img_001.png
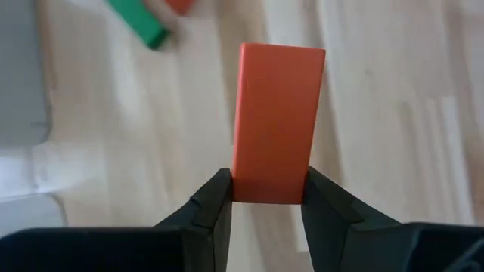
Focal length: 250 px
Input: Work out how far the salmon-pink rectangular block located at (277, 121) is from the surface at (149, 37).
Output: 18.1 cm.
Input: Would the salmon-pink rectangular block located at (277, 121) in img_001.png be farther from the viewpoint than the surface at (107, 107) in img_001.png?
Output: No.
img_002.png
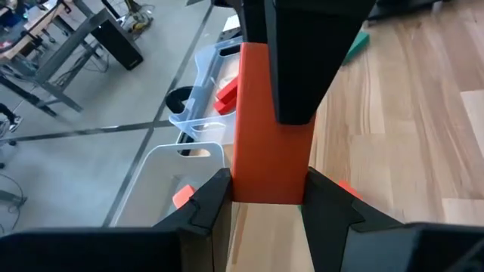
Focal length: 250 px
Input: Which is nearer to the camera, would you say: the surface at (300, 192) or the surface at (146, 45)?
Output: The surface at (300, 192).
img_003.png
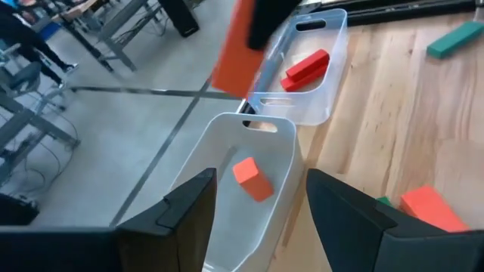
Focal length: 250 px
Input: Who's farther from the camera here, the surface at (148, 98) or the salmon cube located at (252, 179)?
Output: The surface at (148, 98).
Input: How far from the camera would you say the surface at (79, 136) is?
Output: 259.8 cm.
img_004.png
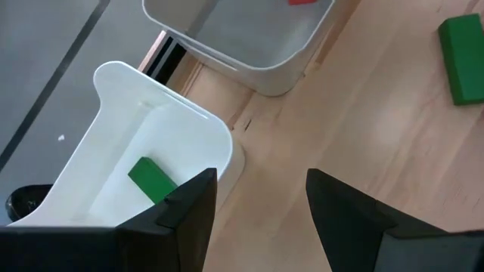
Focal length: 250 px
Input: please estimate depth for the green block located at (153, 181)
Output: 23.9 cm.
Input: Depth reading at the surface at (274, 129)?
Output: 23.3 cm.
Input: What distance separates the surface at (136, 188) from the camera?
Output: 25.5 cm.
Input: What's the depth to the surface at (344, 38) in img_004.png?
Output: 23.4 cm.
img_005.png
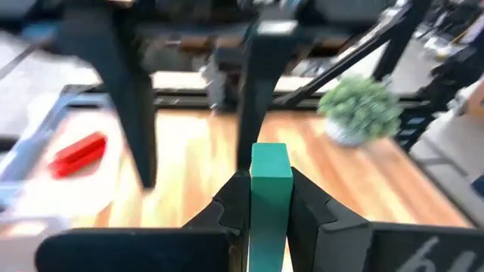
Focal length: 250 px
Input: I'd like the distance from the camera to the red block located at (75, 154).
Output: 38.7 cm.
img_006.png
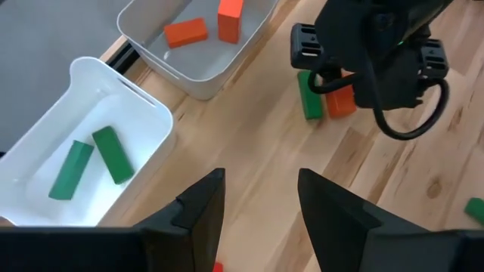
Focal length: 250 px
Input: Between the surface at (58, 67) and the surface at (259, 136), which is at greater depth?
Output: The surface at (58, 67).
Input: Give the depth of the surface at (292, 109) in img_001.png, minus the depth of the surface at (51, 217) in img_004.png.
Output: -13.9 cm.
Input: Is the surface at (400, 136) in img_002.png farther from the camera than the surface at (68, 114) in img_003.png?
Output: No.
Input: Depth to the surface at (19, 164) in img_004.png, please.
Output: 136.9 cm.
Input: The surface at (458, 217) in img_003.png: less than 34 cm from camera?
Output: Yes.
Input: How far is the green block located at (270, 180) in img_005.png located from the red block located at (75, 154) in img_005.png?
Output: 41.2 cm.
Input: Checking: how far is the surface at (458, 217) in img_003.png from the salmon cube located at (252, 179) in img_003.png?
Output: 20.4 cm.
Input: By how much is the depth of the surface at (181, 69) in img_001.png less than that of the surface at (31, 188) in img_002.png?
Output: 212.4 cm.
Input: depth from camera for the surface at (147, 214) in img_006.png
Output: 30.7 cm.
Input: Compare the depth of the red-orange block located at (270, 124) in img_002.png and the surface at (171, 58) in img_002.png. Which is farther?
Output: The surface at (171, 58) in img_002.png.
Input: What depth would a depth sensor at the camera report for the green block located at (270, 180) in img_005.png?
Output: 8.2 cm.
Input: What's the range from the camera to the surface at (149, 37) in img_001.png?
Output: 21.6 cm.
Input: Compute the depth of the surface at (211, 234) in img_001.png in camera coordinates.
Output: 6.0 cm.
